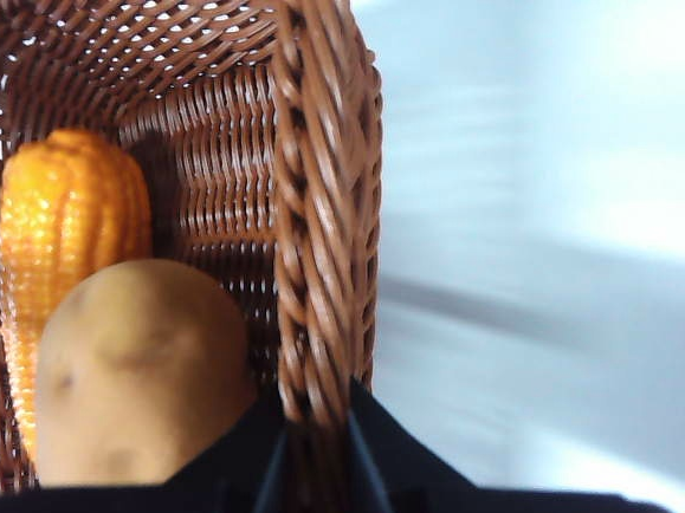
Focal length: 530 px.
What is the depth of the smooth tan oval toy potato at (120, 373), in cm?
15.0
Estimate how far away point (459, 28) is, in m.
0.244
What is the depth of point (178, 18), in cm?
19.0
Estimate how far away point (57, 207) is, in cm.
18.7
